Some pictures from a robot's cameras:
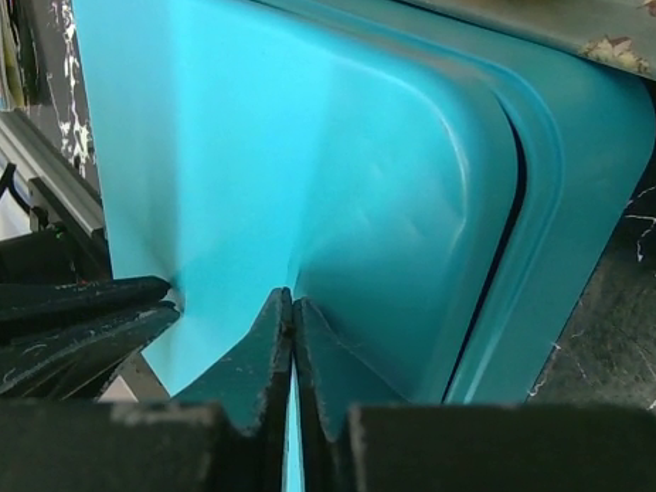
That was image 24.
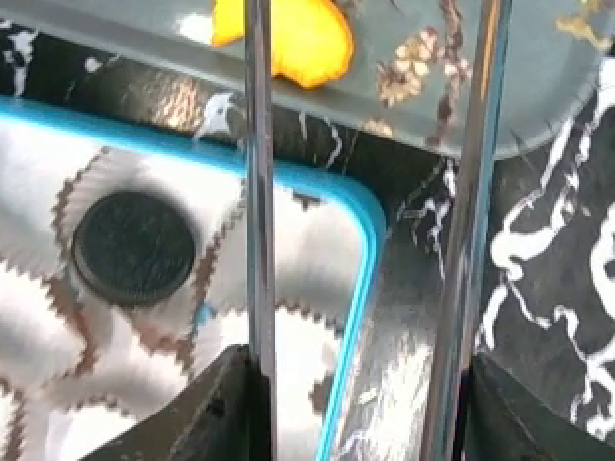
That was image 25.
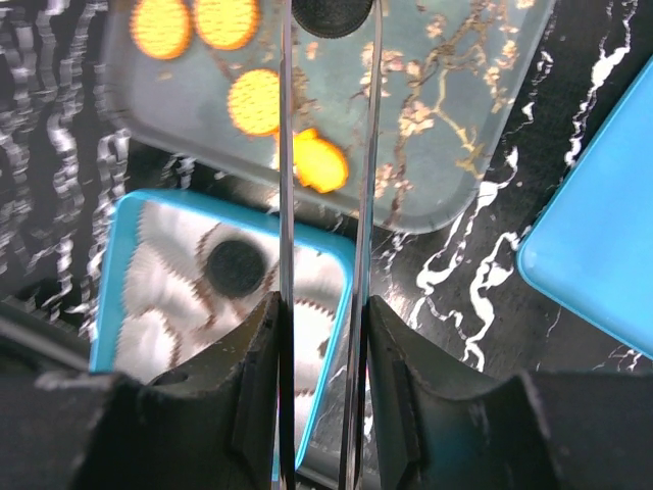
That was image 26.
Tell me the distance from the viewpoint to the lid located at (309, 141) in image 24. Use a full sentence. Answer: The distance between the camera and the lid located at (309, 141) in image 24 comes out to 12.7 cm.
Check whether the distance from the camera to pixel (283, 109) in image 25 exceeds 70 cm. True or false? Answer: False
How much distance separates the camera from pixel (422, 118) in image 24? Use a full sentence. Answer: The distance between the lens and pixel (422, 118) in image 24 is 10.2 cm.
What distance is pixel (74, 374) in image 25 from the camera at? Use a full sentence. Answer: Measured from the camera, pixel (74, 374) in image 25 is 32.4 cm away.
